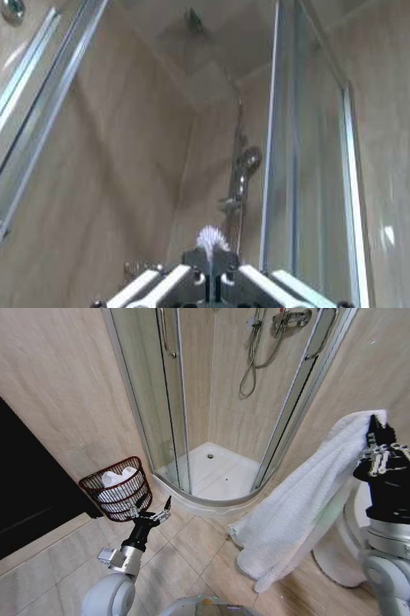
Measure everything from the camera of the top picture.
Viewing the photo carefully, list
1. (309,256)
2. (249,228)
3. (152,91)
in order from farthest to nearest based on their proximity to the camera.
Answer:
(152,91)
(249,228)
(309,256)

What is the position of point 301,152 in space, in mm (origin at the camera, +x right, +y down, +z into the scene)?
(260, -3, 1015)

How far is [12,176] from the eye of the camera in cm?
78.4

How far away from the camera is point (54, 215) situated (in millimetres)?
1328

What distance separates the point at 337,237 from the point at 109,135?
0.997 metres

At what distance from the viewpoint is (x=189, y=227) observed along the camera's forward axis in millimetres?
1732

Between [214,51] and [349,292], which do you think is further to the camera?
[214,51]

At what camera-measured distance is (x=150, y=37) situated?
195.8 centimetres

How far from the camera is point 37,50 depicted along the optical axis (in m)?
1.403

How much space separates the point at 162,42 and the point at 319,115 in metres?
0.958

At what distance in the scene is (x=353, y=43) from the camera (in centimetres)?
165.1

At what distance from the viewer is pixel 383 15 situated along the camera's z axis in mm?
1610

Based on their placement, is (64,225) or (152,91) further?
(152,91)

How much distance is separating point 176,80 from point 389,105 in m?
1.107

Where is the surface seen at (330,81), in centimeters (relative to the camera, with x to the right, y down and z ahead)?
(48.5, -21.3, 146.0)

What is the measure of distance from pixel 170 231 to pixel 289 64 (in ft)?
3.012

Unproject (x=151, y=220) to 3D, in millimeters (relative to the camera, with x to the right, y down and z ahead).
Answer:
(-249, 228, 1718)

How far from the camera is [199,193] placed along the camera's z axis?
181.6 cm

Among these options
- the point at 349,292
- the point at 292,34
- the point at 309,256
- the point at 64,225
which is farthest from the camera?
the point at 64,225

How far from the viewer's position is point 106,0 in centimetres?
113.8

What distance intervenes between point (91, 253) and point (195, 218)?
513mm
